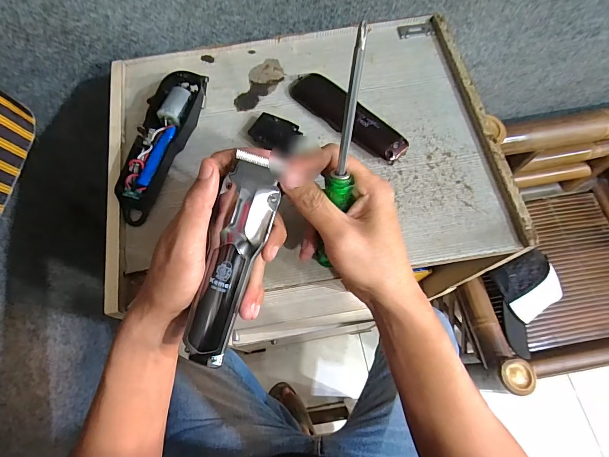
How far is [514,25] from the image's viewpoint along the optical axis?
547mm

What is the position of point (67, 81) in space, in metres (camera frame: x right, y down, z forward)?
(-0.323, -0.199, 0.470)

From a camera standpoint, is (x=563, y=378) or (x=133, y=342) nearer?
(x=133, y=342)

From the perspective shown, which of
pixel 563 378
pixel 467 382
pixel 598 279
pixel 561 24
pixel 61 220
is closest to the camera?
pixel 467 382

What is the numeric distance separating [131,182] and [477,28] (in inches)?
20.62

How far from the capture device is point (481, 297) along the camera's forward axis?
80.5cm

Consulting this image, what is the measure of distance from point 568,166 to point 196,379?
3.067 feet

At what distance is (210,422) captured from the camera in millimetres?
567

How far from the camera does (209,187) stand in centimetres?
25.5

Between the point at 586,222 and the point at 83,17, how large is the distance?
46.51 inches

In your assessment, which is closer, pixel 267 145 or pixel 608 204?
pixel 267 145

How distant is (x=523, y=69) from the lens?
640mm

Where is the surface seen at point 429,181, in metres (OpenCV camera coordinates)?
(0.126, -0.048, 0.372)

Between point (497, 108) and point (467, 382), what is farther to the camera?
point (497, 108)

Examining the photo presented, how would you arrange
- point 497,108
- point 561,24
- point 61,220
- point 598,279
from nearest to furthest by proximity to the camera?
point 561,24
point 61,220
point 497,108
point 598,279

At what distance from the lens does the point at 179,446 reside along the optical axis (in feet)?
1.821

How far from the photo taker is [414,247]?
0.349 meters

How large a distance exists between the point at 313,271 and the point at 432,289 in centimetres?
30.1

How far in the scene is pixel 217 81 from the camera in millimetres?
416

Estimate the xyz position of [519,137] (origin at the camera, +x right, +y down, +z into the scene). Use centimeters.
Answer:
(41.3, -17.5, 71.9)

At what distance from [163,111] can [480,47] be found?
19.49 inches

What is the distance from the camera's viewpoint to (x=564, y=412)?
3.883 feet

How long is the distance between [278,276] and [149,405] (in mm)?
158
